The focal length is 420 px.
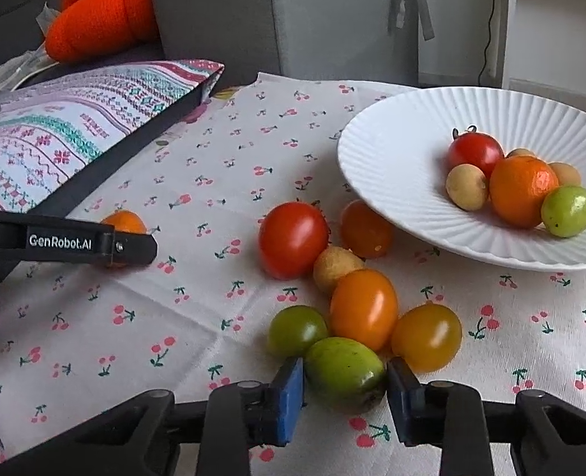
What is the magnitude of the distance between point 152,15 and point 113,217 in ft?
1.399

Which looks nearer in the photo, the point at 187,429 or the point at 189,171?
the point at 187,429

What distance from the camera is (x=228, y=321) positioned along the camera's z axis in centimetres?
21.2

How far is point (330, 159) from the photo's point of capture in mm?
323

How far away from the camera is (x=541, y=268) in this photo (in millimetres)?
148

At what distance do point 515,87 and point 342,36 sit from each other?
0.831m

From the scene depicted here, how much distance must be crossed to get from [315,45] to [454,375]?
0.467 m

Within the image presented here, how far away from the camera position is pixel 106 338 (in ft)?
0.705

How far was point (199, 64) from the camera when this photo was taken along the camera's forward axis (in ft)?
1.519

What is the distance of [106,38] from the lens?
0.553 m

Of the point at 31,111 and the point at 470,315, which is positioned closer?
the point at 470,315

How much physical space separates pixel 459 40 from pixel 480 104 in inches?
38.12

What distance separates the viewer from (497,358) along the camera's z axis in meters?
0.167

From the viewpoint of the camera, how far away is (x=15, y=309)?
246 mm

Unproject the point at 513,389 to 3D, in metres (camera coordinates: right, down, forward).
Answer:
(0.095, 0.065, 0.154)

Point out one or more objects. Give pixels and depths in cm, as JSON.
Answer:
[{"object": "orange tomato", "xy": [363, 309], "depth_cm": 17.3}, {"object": "yellow tomato", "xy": [426, 337], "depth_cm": 16.1}, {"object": "grey sofa", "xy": [286, 1], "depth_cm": 42.2}, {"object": "green tomato", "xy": [296, 331], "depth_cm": 17.6}, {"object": "mandarin", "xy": [522, 191], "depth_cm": 20.3}, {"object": "white ribbed plate", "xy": [404, 169], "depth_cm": 25.2}]

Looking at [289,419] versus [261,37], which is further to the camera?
[261,37]

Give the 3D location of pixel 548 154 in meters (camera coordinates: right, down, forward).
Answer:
(0.182, -0.065, 0.258)
